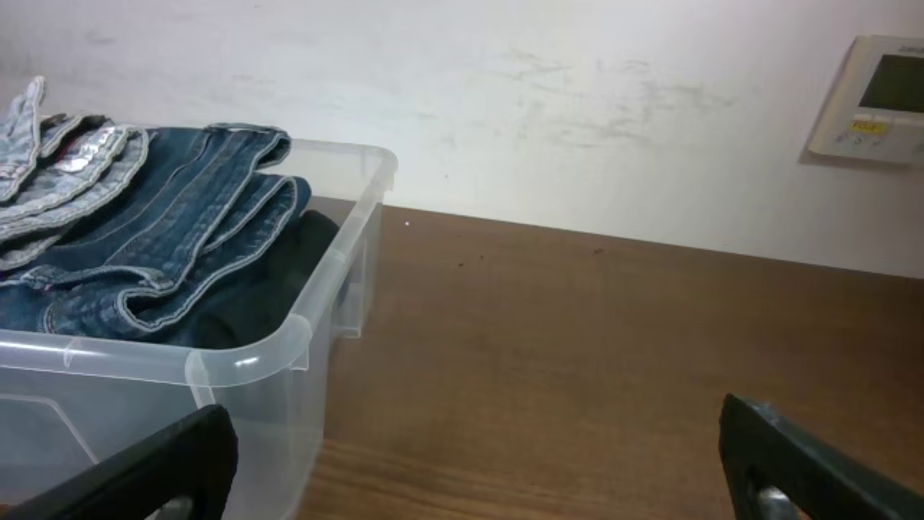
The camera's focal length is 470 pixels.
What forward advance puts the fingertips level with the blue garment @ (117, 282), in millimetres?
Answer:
121 millimetres
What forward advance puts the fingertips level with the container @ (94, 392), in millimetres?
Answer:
71 millimetres
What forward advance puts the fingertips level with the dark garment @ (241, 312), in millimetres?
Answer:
143 millimetres
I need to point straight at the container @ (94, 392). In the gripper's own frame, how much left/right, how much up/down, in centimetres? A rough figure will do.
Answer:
14 centimetres left, then 5 centimetres down
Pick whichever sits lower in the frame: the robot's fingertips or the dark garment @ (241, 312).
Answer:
the robot's fingertips
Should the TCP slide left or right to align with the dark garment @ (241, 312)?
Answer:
left
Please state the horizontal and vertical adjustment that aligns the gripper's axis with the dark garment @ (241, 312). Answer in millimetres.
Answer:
117 millimetres left, then 59 millimetres down
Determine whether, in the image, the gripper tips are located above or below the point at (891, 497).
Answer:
above
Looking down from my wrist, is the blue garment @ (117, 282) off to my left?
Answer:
yes
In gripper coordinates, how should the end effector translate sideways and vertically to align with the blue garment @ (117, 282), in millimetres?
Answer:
161 millimetres left, then 30 millimetres down
